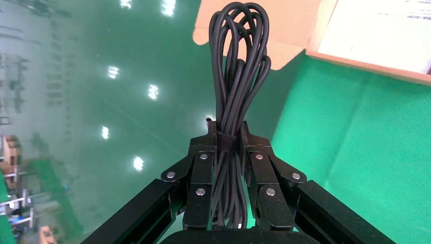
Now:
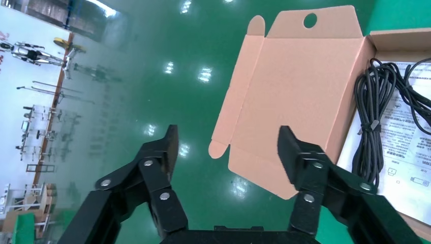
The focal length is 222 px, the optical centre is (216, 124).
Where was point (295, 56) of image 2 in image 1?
out of view
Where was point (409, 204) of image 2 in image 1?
[396, 48]
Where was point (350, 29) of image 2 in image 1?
out of view
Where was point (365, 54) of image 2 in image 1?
out of view
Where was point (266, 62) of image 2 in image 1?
out of view
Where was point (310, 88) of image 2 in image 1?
out of view
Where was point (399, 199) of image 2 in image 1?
[388, 45]
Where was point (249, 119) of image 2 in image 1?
out of view
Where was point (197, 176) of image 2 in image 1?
[182, 66]
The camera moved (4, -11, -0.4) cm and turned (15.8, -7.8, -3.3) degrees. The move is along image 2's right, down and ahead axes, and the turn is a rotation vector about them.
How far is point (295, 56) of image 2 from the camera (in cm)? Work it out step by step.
Match in image 1: out of view, so can't triangulate
Estimated depth ≈ 37.6 cm
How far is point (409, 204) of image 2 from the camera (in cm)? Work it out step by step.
Match in image 1: (396, 48)
Lens distortion: small
Corrected for the turn = (396, 48) rotated by (-15.8, 7.8, 3.3) degrees = (444, 119)
Disparity in y = 119 - 204 = -85 px
Pixels from centre = 119 - 124 = -5 px
Depth = (focal length × move down - pixels from centre × move ahead) / disparity = (222 × (-11) - (-5) × (-0.4)) / (-85) = (-2442 - 2) / (-85) = -2444 / (-85) = 28.8 cm
